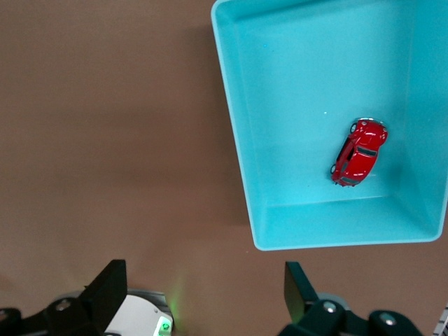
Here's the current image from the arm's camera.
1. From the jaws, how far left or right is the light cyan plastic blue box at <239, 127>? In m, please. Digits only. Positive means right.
0.029
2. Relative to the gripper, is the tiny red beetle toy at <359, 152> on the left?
no
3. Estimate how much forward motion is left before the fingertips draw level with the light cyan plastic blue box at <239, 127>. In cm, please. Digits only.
18.3
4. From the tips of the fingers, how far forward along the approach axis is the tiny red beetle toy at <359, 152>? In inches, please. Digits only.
8.7
